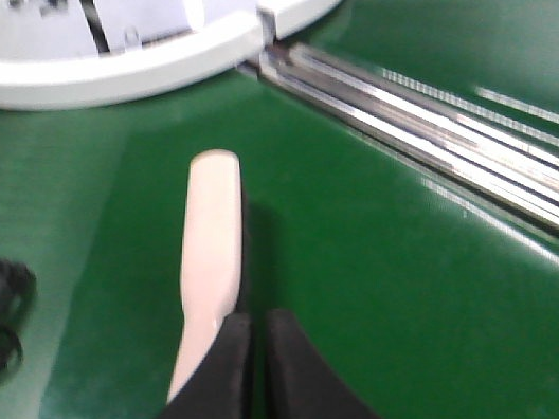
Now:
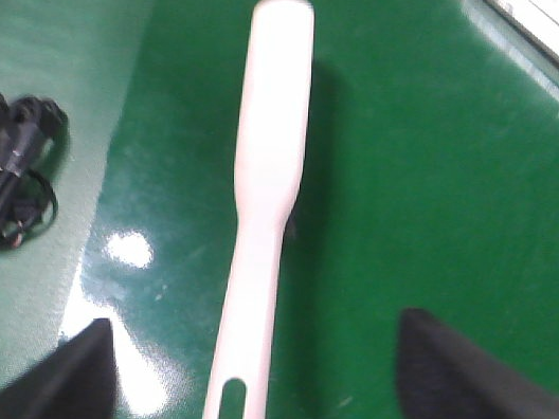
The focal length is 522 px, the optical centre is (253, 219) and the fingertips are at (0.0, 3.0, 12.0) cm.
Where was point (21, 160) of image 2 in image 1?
out of view
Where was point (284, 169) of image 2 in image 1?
[222, 274]
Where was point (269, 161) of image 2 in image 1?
[208, 268]
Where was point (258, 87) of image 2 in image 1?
[196, 215]
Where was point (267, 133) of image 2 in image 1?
[205, 248]
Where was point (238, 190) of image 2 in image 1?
[183, 296]
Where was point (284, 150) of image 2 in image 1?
[220, 258]
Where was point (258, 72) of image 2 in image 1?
[196, 205]
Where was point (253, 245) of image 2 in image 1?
[196, 333]
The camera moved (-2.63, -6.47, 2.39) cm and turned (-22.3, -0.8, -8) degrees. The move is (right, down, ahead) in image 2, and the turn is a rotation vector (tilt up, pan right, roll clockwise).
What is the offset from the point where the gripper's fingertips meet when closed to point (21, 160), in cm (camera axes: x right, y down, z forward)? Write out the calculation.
Same point in image 1: out of view, so can't triangulate
Depth ≈ 33.0 cm
Right of the camera ≈ -14.5 cm
Down from the camera ≈ -3.7 cm
From the fingertips = (right, down, depth) − fingertips = (-14.5, -3.7, 33.0) − (0.0, 3.0, 12.0) = (-14.5, -6.7, 21.0) cm
Between the fingers? no
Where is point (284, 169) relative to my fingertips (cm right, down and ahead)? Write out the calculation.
Same point in image 1: (222, 274)
Lens distortion: small
Without the rotation = (222, 274) rotated by (22.3, 0.8, 8) degrees = (235, 63)
Disparity in y = 63 − 169 = -106 px
Pixels from centre = 63 − 219 = -156 px
Depth = (focal length × move down − pixels from centre × move ahead) ÷ disparity = (522 × (-6.47) − (-156) × 2.39) ÷ (-106) = (-3377.34 − (-372.84)) ÷ (-106) = -3004.5 ÷ (-106) = 28.3 cm
Right of the camera = (x − centre x) × depth ÷ focal length = (284 − 253) × 28.3 ÷ 522 = 1.7 cm
Down from the camera = (y − centre y) × depth ÷ focal length = (169 − 219) × 28.3 ÷ 522 = -2.7 cm
From the fingertips = (right, down, depth) − fingertips = (1.7, -2.7, 28.3) − (0.0, 3.0, 12.0) = (1.7, -5.7, 16.3) cm
Between the fingers? no
